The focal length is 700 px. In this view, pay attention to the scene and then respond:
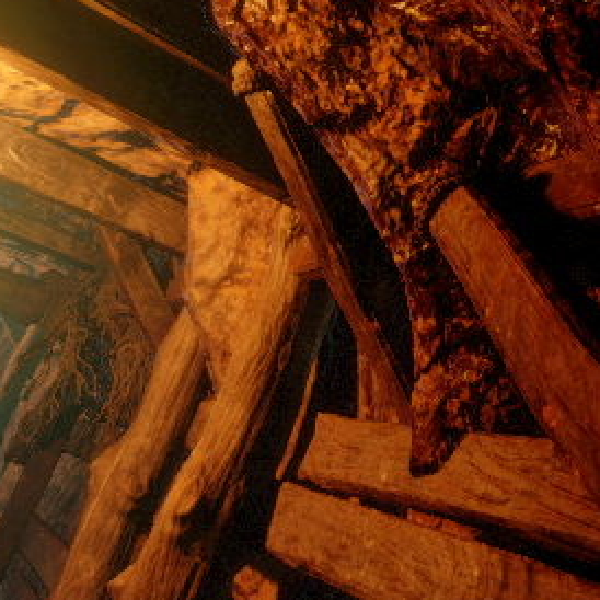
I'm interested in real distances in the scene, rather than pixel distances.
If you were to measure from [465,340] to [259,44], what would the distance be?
3.79 feet

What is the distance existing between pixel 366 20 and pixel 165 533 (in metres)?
1.99

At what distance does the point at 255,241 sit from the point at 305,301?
31.1 inches

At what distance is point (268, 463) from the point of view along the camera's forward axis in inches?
121

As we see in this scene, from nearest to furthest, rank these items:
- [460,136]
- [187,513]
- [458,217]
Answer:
[458,217] → [460,136] → [187,513]

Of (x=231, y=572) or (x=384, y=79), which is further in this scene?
(x=231, y=572)

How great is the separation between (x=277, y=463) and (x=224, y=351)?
0.92 m

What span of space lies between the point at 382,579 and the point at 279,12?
5.70ft

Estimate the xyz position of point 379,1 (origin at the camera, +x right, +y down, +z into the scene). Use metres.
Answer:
(0.23, -0.90, 1.99)

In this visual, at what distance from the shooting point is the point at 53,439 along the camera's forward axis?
638 centimetres

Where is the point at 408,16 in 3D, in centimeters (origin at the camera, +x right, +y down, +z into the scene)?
(32, -85, 198)

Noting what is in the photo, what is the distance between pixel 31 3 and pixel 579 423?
7.54 ft

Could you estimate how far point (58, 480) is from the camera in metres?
7.77

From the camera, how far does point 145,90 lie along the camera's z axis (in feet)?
8.78

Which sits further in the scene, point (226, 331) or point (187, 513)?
point (226, 331)

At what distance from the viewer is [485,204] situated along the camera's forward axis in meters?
1.75

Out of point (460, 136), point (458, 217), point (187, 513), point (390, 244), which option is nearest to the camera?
point (458, 217)

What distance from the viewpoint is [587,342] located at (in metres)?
1.29

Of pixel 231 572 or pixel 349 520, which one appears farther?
pixel 231 572

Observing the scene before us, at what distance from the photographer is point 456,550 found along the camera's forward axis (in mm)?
2029

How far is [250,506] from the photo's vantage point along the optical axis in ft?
9.90

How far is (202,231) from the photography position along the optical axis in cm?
401

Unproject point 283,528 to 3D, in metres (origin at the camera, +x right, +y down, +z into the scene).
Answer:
(-0.03, 0.81, 2.90)
